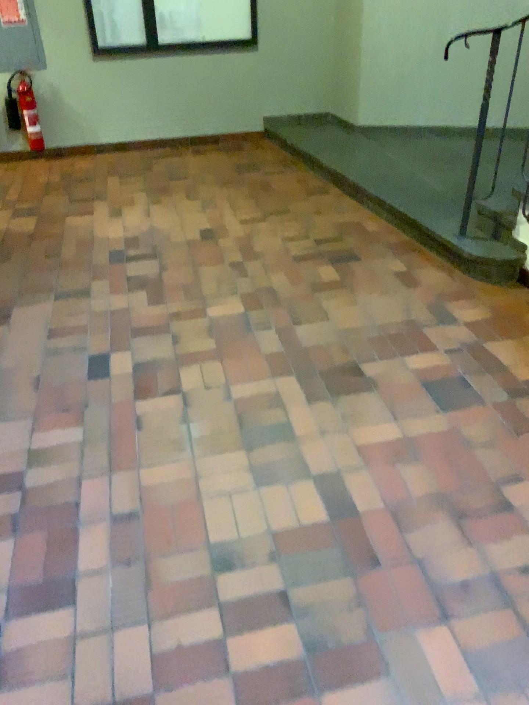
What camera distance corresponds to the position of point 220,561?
178cm

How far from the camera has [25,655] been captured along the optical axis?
1.56 m

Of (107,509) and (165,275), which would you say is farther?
(165,275)

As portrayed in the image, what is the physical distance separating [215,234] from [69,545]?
246 centimetres

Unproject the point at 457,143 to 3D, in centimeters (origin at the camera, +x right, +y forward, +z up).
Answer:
(156, 471, 162)

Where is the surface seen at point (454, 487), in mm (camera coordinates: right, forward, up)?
(654, 2002, -487)

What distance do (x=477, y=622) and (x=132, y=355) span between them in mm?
1790

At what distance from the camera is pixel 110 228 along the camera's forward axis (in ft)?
13.1

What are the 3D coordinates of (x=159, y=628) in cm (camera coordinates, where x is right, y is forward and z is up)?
(-29, 161, -78)

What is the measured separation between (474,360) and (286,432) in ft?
3.14

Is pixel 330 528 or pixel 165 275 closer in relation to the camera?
pixel 330 528

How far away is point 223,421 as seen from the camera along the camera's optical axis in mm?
2336

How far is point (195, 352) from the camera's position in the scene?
2738 mm

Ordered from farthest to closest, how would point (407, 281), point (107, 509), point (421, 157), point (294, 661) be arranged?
point (421, 157), point (407, 281), point (107, 509), point (294, 661)

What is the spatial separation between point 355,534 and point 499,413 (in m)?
0.85

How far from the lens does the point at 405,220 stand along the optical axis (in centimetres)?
386

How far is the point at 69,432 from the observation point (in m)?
2.29

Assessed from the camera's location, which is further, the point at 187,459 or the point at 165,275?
the point at 165,275

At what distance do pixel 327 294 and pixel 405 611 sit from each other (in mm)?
1832

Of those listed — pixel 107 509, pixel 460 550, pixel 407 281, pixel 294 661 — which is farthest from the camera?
pixel 407 281

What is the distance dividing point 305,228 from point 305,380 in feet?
5.40

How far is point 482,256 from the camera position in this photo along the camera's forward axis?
3.34 metres

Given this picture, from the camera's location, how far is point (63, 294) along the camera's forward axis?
3240 mm
